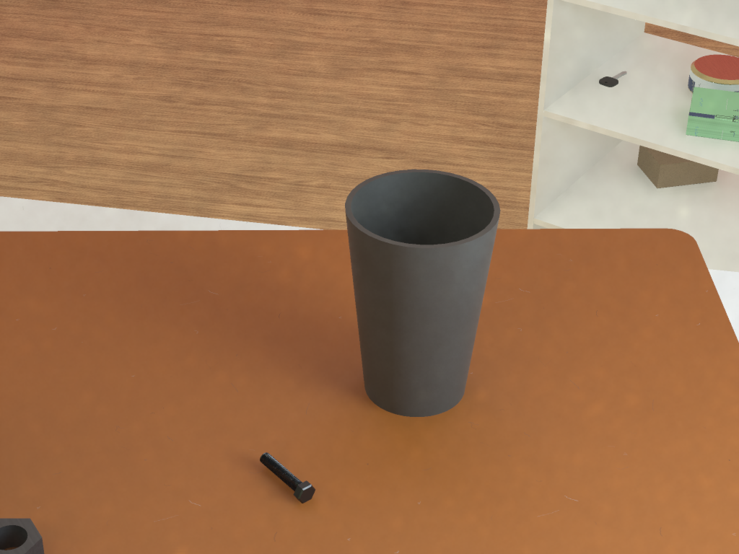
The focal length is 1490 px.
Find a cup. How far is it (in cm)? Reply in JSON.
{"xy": [418, 283], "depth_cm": 71.9}
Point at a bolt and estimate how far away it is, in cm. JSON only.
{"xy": [289, 478], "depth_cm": 72.3}
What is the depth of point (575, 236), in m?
0.93
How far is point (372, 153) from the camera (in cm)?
247.6
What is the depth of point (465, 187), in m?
0.76
